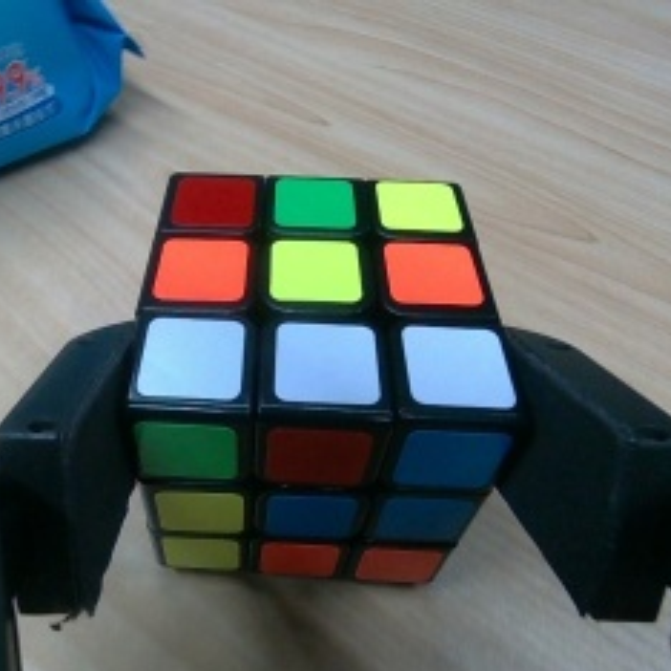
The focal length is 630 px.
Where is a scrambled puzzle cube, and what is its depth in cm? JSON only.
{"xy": [325, 402], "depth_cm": 7.8}
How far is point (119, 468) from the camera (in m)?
0.083
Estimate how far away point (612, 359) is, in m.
0.163
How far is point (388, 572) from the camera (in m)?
0.121
